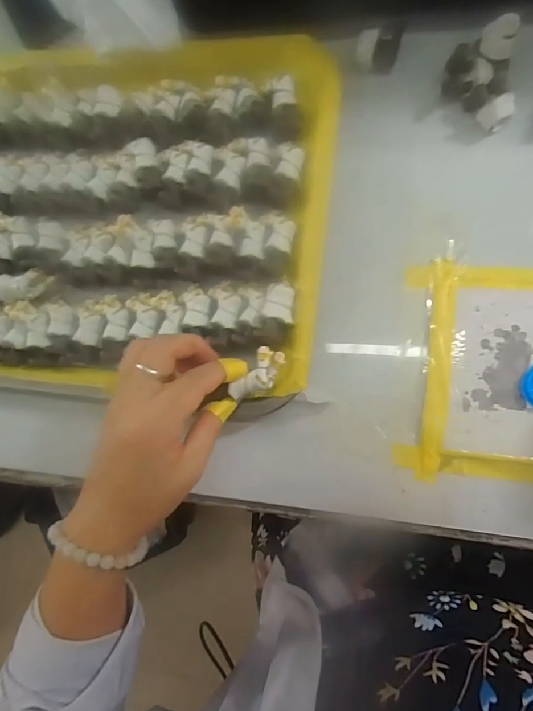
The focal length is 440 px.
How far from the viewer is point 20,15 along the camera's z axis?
1.259 feet

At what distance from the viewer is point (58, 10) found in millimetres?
368

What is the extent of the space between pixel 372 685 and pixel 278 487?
128 mm

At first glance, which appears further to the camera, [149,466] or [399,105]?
[399,105]

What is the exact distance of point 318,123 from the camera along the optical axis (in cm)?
30.8

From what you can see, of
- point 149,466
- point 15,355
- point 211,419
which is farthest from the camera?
point 15,355

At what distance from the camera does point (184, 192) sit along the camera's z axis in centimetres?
32.4

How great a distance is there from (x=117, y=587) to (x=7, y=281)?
0.239m

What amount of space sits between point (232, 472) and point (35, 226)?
0.244 m

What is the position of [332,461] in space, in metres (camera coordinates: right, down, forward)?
(0.047, 0.076, 0.297)

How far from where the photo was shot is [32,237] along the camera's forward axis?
0.351 meters

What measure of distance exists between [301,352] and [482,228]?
0.146 meters

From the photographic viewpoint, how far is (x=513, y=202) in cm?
29.2

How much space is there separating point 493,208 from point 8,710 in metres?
0.438

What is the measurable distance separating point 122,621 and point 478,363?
289mm

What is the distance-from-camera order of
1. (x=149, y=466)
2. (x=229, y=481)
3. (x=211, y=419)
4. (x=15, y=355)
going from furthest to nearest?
(x=15, y=355)
(x=229, y=481)
(x=211, y=419)
(x=149, y=466)

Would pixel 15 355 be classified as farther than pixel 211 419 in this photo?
Yes

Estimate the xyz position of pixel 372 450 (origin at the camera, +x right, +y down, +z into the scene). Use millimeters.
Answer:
(73, 67, 289)

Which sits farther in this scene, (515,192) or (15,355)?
(15,355)

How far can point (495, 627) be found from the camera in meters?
0.257

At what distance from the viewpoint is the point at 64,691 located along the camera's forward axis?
24.5cm

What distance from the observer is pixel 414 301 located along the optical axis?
0.294 meters

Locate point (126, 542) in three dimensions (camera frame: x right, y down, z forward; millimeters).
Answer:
(-81, 110, 246)
